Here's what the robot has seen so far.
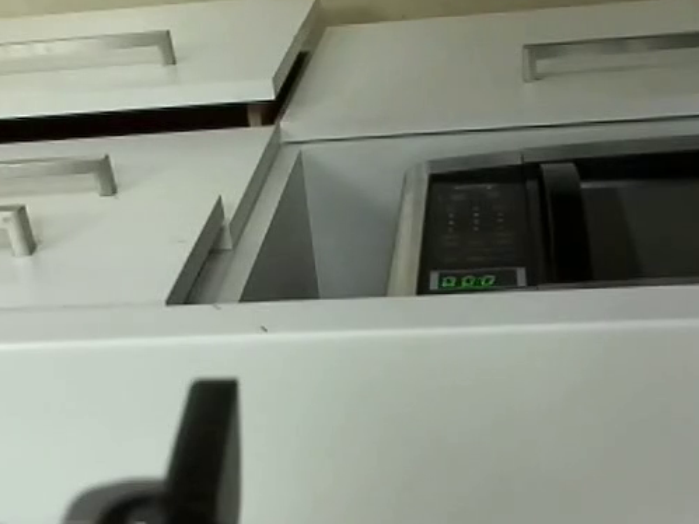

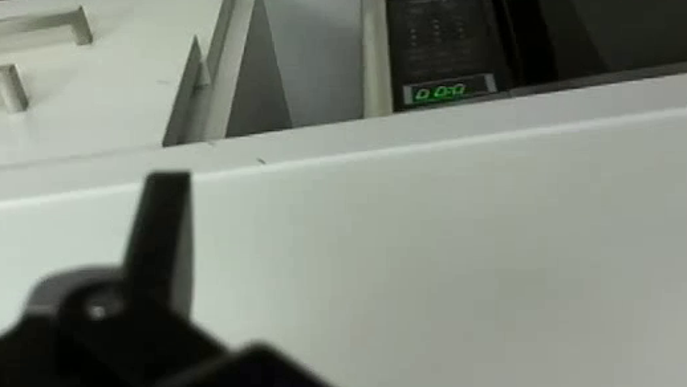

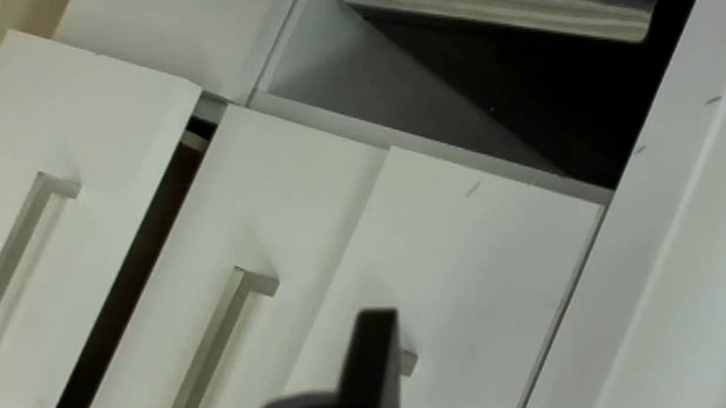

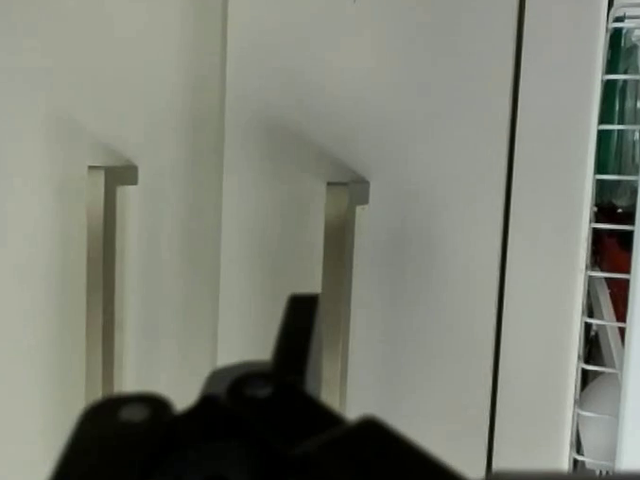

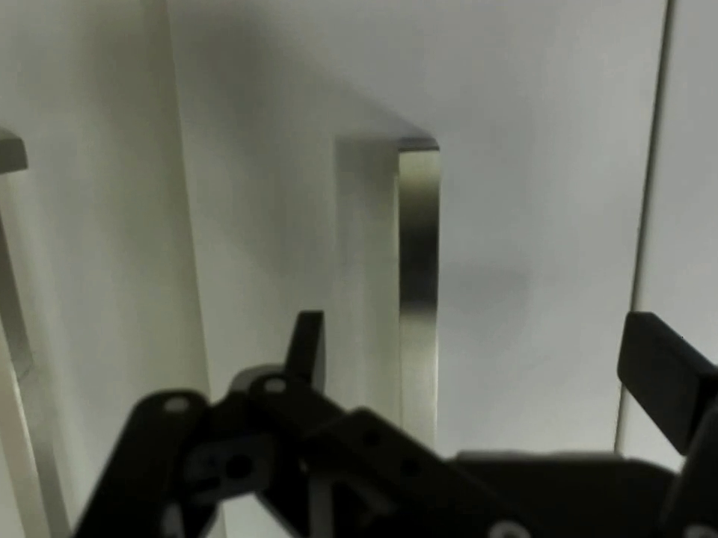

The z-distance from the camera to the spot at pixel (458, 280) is 207mm.
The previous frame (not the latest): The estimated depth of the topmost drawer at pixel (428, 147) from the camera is 358mm.
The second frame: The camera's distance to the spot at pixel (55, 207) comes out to 567mm.
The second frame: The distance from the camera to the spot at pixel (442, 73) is 734mm.
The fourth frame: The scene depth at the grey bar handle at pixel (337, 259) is 359mm.
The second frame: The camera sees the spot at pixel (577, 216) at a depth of 583mm.
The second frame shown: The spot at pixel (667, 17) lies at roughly 793mm from the camera.
